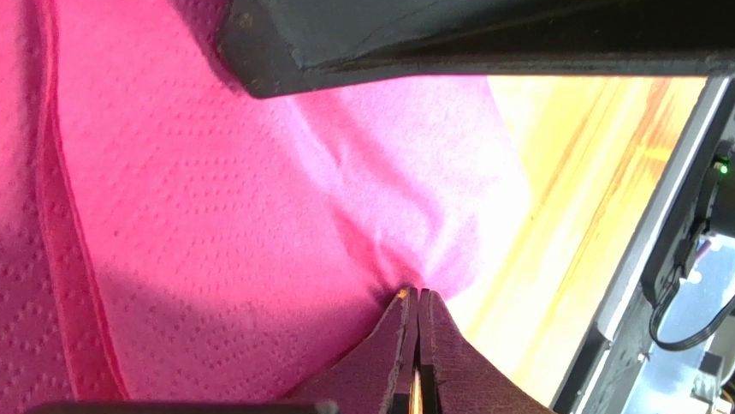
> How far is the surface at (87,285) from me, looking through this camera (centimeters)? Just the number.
8.5
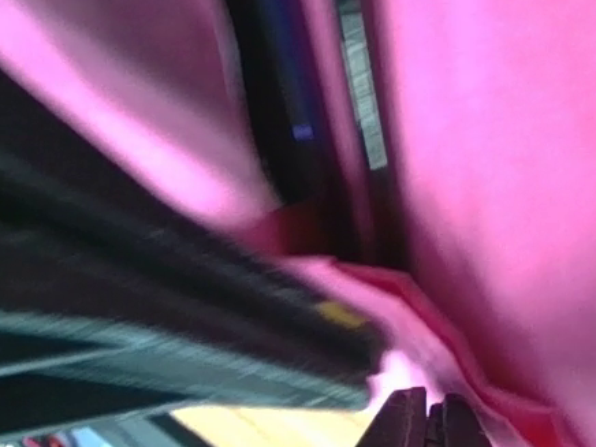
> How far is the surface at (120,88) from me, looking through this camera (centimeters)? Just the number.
16.8
